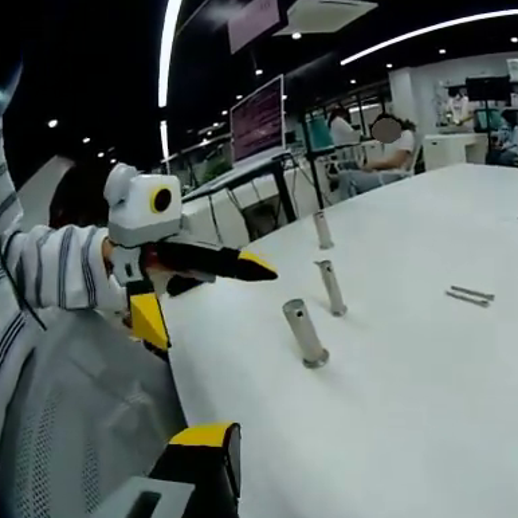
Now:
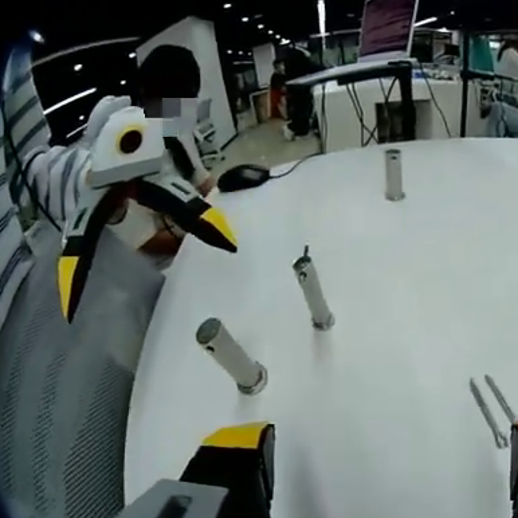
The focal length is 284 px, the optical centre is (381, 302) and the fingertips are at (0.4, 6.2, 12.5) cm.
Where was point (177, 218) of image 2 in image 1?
[210, 267]
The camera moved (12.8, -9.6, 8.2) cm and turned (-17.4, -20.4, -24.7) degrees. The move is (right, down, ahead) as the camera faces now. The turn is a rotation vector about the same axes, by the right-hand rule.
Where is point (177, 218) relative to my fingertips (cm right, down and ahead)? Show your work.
In image 1: (210, 267)
Lens distortion: too large to triangulate
Depth ~ 19.7 cm
Right of the camera ~ -18.1 cm
Down from the camera ~ -7.5 cm
From the fingertips = (right, down, depth) - fingertips = (-18.1, -7.5, 19.7) - (0.4, 6.2, 12.5) = (-18.5, -13.7, 7.2) cm
Would the fingertips close on that exact spot? no
